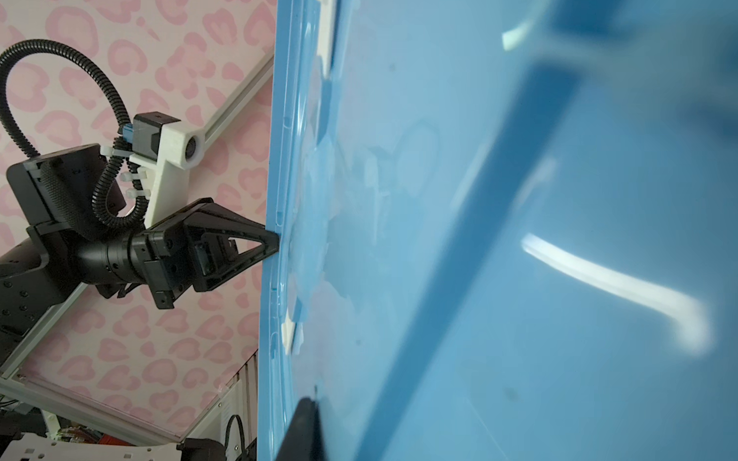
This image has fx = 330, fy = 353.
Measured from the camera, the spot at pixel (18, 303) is 27.1 cm away.
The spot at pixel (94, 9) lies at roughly 49.1 cm from the camera.
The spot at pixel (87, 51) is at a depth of 50.5 cm.
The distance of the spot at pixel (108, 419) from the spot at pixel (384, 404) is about 91.8 cm.
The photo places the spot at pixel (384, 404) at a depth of 6.3 cm.
